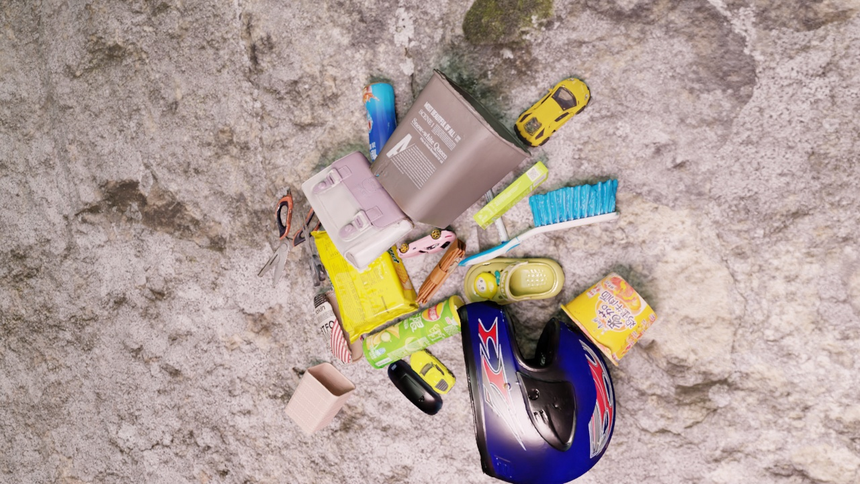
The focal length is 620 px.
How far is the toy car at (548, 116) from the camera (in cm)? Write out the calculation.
Opposite edges: (520, 139), (584, 82)
Real span across the line of sight ≈ 16.0 cm
Apparent span = sqrt((584 - 520)^2 + (139 - 82)^2) = 86 px
Depth = focal length * real span / apparent span = 620 * 16.0 / 86 = 115.3 cm
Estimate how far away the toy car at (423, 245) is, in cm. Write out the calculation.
Opposite edges: (400, 257), (453, 231)
Real span across the line of sight ≈ 11.7 cm
Apparent span = sqrt((453 - 400)^2 + (257 - 231)^2) = 59 px
Depth = focal length * real span / apparent span = 620 * 11.7 / 59 = 122.9 cm
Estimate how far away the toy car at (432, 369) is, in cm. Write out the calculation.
Opposite edges: (413, 353), (450, 390)
Real span across the line of sight ≈ 10.3 cm
Apparent span = sqrt((450 - 413)^2 + (390 - 353)^2) = 52 px
Depth = focal length * real span / apparent span = 620 * 10.3 / 52 = 122.8 cm
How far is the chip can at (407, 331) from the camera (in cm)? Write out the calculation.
Opposite edges: (363, 351), (464, 303)
Real span across the line of sight ≈ 21.9 cm
Apparent span = sqrt((464 - 363)^2 + (351 - 303)^2) = 112 px
Depth = focal length * real span / apparent span = 620 * 21.9 / 112 = 121.2 cm
